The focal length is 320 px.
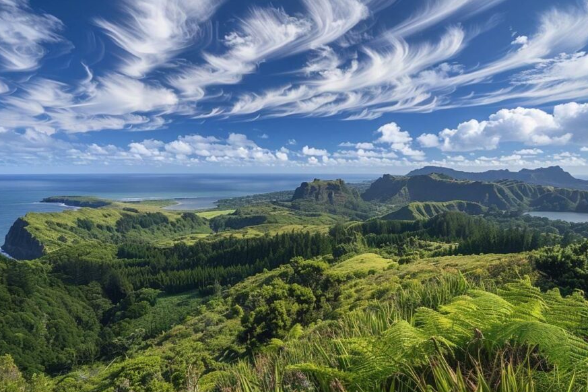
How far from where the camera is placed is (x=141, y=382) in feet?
77.8

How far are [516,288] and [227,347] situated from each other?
86.6 ft

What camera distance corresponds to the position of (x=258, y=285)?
199ft

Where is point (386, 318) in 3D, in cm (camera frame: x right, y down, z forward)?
(142, 191, 485)

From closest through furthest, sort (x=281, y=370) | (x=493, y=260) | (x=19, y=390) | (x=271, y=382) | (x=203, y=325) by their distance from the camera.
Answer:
(x=271, y=382)
(x=281, y=370)
(x=19, y=390)
(x=493, y=260)
(x=203, y=325)

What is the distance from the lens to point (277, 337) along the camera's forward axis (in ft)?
71.7

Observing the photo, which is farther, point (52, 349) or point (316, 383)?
point (52, 349)

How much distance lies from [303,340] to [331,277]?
2931 centimetres

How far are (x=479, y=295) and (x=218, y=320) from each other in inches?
1776

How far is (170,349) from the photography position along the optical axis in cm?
3669

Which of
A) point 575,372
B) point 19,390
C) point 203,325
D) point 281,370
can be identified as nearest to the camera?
point 575,372

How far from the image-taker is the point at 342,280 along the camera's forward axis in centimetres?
3490

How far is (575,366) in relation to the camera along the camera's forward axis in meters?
2.50

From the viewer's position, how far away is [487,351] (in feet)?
10.7

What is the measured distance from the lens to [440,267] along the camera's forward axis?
95.8ft

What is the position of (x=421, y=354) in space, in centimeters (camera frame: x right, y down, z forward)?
(124, 156, 305)

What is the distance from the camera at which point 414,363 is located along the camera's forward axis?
9.96 ft

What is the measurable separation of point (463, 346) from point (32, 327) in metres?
86.8

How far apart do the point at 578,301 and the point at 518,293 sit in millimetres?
693

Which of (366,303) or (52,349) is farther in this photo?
(52,349)

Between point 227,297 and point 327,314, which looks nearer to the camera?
point 327,314

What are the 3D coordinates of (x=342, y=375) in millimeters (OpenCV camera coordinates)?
(474, 1768, 3045)

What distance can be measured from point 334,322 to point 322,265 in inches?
1080
